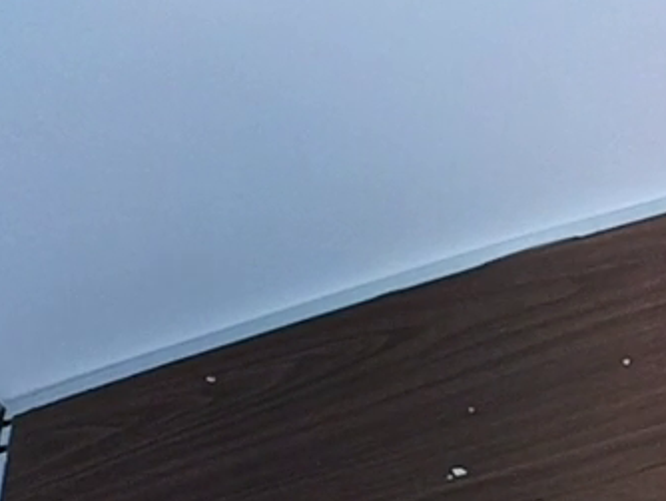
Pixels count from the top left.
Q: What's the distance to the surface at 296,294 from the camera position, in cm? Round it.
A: Roughly 56 centimetres.
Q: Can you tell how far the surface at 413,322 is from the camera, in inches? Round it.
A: Roughly 20 inches.
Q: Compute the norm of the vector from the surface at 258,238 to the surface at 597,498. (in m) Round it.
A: Roughly 0.31 metres.
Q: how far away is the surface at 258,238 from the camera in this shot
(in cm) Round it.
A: Roughly 52 centimetres.
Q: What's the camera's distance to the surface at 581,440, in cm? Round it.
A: Roughly 38 centimetres.
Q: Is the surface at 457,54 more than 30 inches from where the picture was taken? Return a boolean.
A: False
